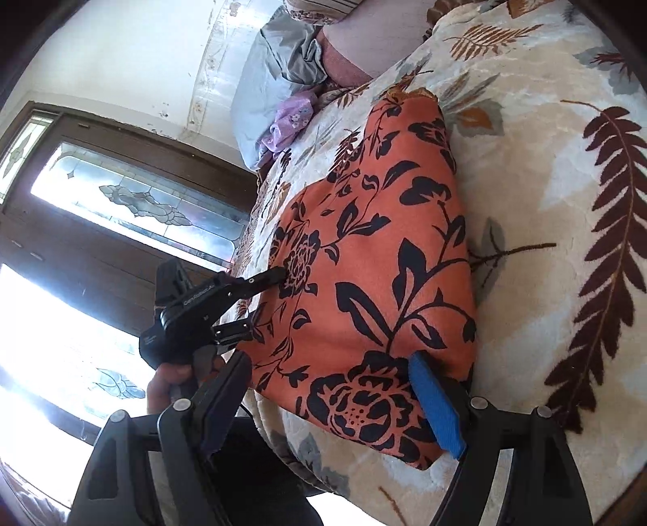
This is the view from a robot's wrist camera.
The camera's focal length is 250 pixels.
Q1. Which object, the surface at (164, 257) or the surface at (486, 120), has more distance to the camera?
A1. The surface at (164, 257) is the more distant one.

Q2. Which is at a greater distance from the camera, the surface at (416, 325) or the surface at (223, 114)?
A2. I think the surface at (223, 114).

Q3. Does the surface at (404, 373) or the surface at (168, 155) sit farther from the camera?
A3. Farther: the surface at (168, 155)

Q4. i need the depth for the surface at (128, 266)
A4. Its depth is about 861 millimeters.

